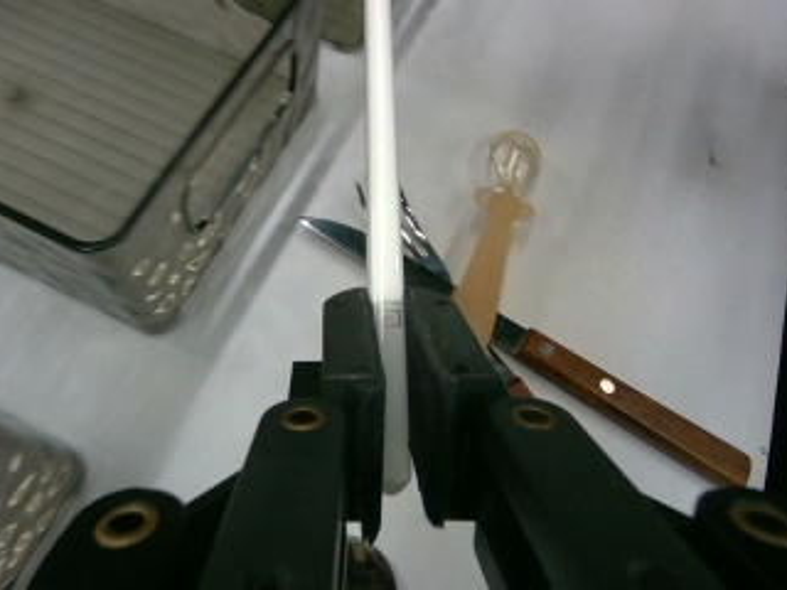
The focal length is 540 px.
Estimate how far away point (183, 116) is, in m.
0.260
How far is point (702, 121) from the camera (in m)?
0.287
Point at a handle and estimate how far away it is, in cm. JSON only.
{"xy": [694, 448], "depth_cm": 20.5}
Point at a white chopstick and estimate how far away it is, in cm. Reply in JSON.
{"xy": [382, 183], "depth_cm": 9.2}
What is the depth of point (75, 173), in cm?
24.3
